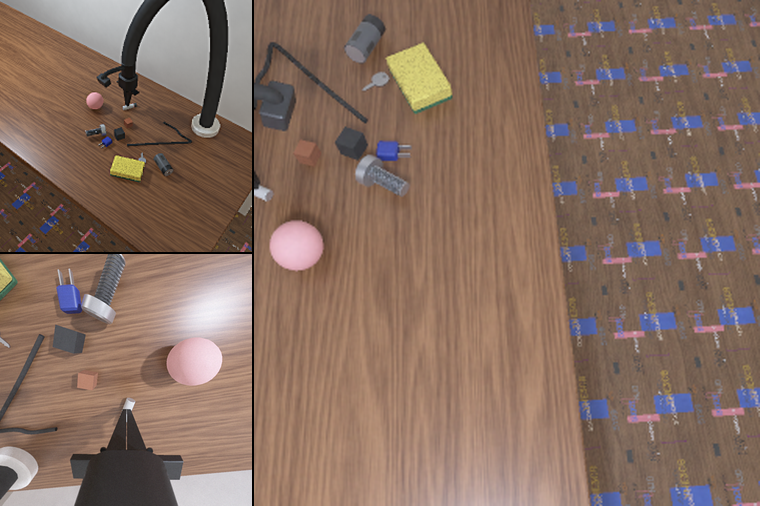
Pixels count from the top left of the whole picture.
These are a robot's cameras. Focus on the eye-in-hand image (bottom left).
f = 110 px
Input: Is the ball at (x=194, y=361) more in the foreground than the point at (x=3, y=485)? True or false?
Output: true
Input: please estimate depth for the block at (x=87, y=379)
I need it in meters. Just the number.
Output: 0.151
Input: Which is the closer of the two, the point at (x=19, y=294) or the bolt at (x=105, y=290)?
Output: bolt at (x=105, y=290)
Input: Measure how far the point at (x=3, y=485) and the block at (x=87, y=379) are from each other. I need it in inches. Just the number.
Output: 9.3
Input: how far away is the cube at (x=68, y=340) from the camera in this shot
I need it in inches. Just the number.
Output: 5.2
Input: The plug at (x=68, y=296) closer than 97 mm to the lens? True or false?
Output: false
